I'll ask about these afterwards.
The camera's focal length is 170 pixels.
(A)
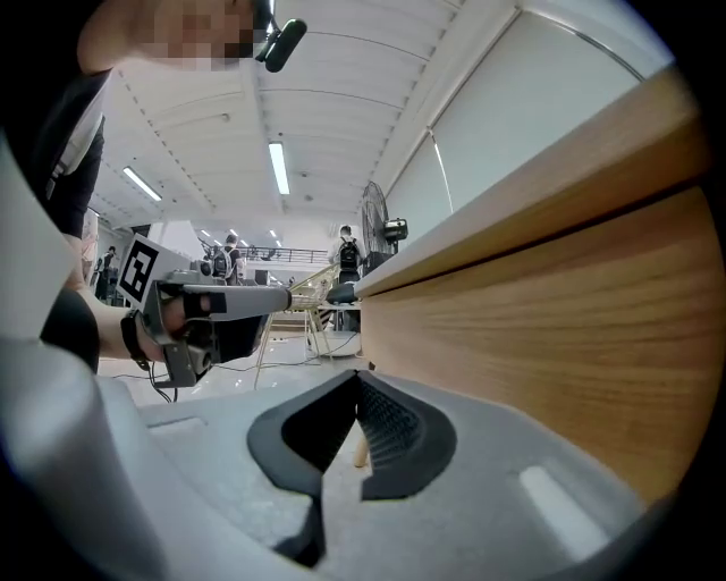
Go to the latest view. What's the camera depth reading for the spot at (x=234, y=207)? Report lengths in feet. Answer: 11.2
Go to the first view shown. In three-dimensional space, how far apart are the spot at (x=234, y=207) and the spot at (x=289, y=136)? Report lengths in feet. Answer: 8.4
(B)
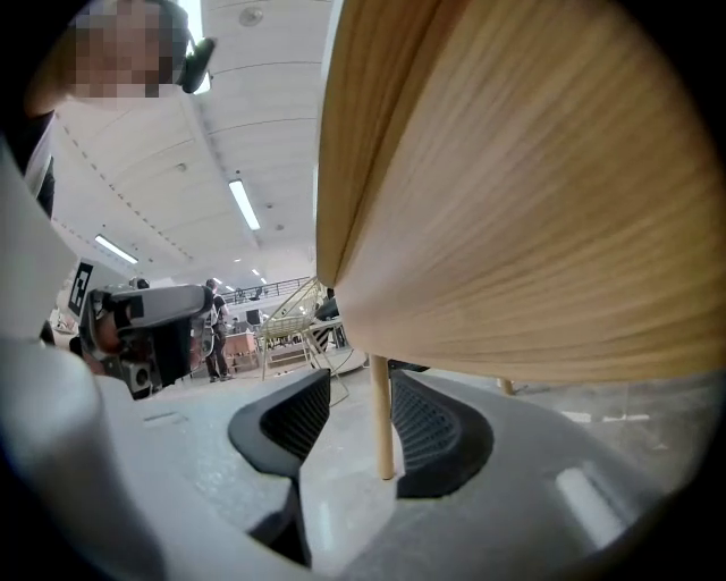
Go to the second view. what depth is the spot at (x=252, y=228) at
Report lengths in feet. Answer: 9.0
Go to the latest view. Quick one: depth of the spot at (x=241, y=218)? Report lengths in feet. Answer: 8.8
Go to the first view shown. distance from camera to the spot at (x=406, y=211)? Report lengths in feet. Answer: 7.2
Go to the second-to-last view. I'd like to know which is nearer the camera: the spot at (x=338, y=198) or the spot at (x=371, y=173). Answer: spot at (x=371, y=173)
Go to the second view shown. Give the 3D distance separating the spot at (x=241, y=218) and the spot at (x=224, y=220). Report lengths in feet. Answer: 1.3
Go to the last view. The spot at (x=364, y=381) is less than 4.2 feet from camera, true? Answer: yes
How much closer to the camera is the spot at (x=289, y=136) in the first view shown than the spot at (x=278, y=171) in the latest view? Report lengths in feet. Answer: 1.0
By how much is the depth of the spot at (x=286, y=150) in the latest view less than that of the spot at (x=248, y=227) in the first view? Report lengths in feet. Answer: 7.1
